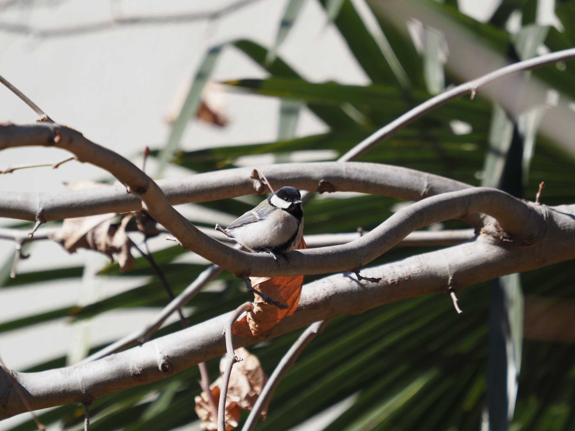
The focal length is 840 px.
### What distance separates the orange dried leaf at (267,309) from the camera (cm)? Just the number.
77.2

### How far away does the withered curled leaf at (97,233) sit from the point where this was shot (cm)? Just the number.
90.9

### In this image, is the small bird narrower than 3 centimeters? Return a boolean.
False

